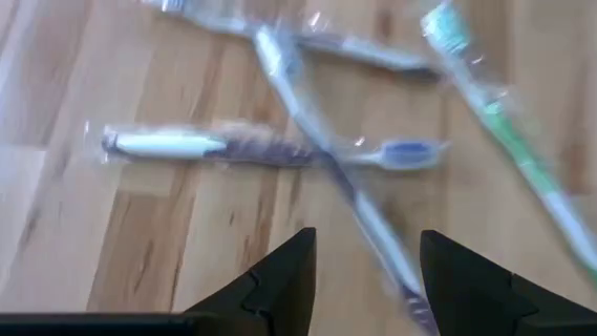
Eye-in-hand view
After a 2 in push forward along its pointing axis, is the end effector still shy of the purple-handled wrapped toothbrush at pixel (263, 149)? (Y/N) Y
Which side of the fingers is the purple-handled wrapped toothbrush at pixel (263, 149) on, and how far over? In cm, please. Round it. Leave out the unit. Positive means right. -5
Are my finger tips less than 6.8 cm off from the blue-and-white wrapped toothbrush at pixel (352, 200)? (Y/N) N
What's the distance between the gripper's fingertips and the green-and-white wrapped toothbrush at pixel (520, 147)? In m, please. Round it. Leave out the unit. 0.15
